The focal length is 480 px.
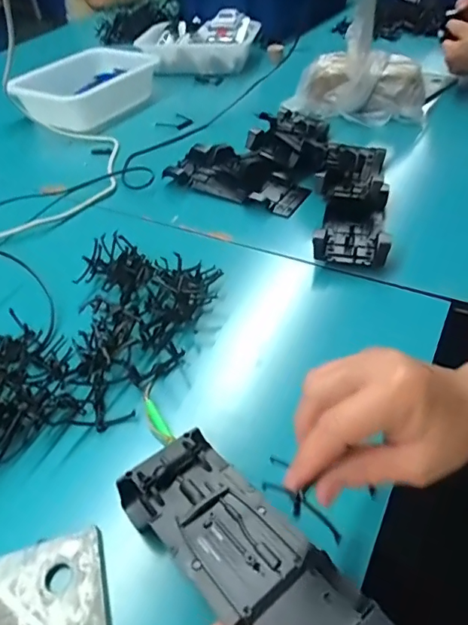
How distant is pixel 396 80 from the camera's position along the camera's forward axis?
0.744 metres

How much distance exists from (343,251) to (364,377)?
0.269 meters

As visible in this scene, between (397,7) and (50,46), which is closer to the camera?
(397,7)

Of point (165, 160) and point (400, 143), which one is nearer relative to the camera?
point (165, 160)

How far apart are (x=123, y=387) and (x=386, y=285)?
282 mm

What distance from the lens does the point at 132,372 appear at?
42.8 cm

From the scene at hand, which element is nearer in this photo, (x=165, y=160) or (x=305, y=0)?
(x=165, y=160)

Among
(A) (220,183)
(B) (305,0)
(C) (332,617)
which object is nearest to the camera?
(C) (332,617)

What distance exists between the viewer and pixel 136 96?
3.069ft

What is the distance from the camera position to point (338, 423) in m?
0.258

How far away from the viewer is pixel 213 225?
1.922ft

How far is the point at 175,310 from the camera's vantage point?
471 mm

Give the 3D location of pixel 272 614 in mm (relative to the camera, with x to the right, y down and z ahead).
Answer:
(22, 170, 269)

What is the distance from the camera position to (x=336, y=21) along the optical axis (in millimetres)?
1154

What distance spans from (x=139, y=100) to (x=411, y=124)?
51.4cm

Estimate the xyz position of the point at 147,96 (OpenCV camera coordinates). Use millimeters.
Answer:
(-169, -422, 937)

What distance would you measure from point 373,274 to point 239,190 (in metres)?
0.227

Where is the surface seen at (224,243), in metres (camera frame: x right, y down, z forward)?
(-0.011, -0.082, 0.567)

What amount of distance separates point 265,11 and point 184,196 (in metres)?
0.661

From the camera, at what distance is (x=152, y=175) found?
660 mm

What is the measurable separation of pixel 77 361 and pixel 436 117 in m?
0.687

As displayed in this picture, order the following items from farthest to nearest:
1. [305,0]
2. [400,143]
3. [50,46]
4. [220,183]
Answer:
[50,46]
[305,0]
[400,143]
[220,183]

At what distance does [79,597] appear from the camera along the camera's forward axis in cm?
31.0
